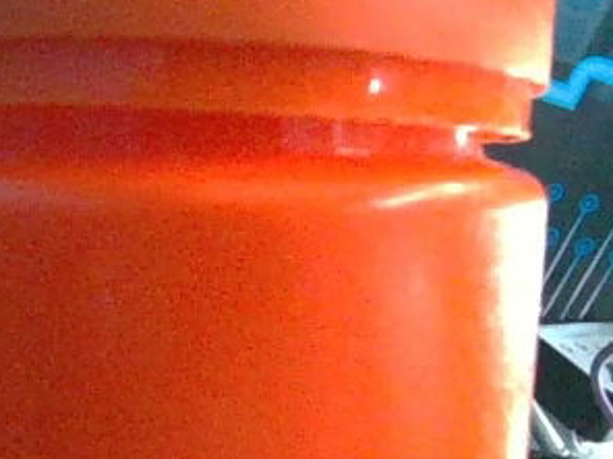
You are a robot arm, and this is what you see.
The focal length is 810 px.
| camera depth of the spot at pixel (369, 38) | 50 mm |
| the spot at pixel (531, 199) depth value | 60 mm |
| distance camera to the spot at pixel (539, 108) | 703 mm |
| the spot at pixel (456, 307) distance from lens | 54 mm |
| closer to camera (the spot at pixel (591, 447) vs the spot at pixel (218, 385)) | the spot at pixel (218, 385) |
